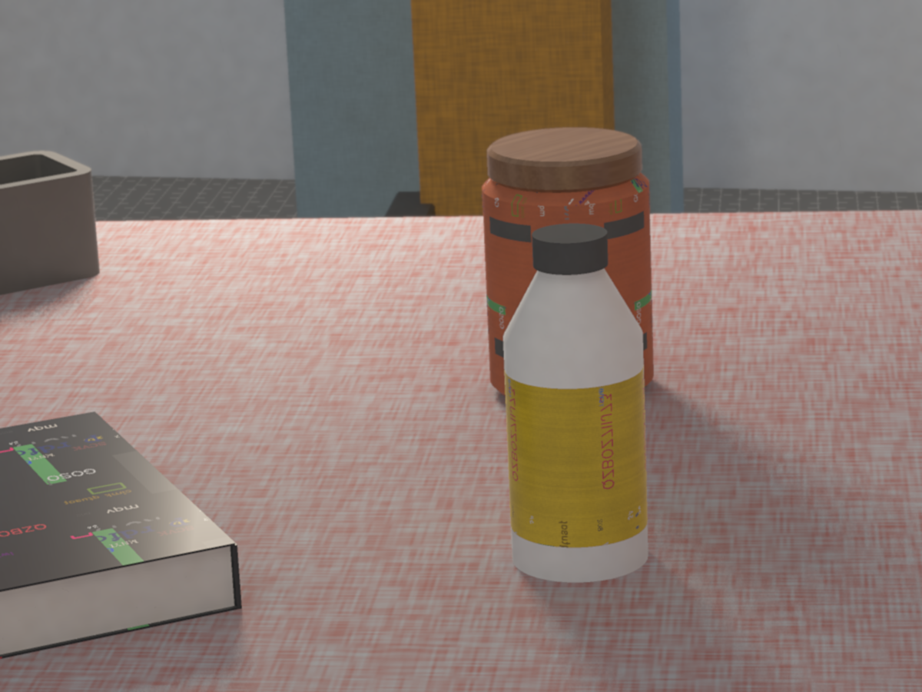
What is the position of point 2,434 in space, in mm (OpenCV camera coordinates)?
(-204, 40, 1231)

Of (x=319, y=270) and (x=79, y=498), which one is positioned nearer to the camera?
(x=79, y=498)

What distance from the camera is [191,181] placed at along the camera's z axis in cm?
489.4

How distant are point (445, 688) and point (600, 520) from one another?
0.119 m

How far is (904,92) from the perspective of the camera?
14.937 feet

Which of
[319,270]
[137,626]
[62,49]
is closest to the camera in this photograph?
[137,626]

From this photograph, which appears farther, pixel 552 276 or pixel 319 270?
pixel 319 270

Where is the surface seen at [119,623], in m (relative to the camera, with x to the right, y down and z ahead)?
(-0.134, 0.109, 1.082)

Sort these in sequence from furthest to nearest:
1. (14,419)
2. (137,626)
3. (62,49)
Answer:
(62,49)
(14,419)
(137,626)

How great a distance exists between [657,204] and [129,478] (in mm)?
2760

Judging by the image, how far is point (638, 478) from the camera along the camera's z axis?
1.113 m

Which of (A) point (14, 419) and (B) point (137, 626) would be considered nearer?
(B) point (137, 626)

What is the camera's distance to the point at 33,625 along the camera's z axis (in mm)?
1067

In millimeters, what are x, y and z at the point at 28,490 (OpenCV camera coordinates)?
(-182, 61, 1160)

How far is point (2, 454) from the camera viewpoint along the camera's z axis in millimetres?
1206

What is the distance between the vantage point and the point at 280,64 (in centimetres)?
481.2

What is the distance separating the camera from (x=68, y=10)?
488.1 centimetres

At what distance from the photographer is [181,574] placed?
108.8cm

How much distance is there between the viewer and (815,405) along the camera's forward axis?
1308mm

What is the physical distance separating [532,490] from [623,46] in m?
2.762

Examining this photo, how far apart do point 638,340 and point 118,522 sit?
223 millimetres

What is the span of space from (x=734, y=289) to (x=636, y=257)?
0.206 m

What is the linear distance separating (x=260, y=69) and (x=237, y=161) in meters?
0.175
